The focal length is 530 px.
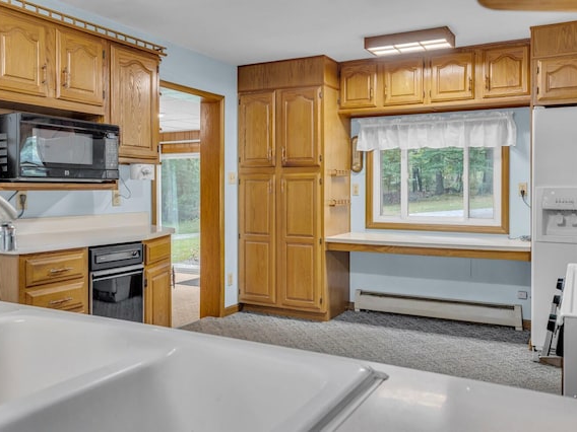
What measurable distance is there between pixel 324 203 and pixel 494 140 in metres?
1.54

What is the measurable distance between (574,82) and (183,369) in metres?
3.72

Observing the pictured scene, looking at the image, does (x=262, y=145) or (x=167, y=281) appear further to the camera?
(x=262, y=145)

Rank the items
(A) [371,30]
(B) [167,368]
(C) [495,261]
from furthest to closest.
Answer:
(C) [495,261] > (A) [371,30] > (B) [167,368]

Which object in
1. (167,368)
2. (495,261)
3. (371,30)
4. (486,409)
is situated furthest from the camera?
(495,261)

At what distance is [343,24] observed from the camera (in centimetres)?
381

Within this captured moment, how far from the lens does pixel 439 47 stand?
415 centimetres

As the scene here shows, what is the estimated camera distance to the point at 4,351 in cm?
125

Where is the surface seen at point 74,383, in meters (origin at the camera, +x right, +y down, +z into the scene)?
(-0.35, 0.28, 0.86)

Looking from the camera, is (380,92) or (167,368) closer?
(167,368)

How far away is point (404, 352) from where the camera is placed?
3.87 meters

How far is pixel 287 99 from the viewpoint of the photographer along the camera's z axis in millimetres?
4821

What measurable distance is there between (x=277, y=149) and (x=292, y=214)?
61cm

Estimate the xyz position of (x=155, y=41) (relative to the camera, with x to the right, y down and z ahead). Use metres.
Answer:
(-1.03, -1.36, 4.10)

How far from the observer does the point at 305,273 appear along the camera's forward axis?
478 centimetres

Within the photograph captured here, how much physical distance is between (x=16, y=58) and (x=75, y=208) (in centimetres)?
108

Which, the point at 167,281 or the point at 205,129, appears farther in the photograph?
the point at 205,129

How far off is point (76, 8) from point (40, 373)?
2.93 meters

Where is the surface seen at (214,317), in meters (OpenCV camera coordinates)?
(-0.68, 0.94, 4.87)

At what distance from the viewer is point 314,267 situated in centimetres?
474

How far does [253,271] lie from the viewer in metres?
5.02

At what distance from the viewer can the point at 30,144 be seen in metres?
2.85

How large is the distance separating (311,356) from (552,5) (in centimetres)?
68
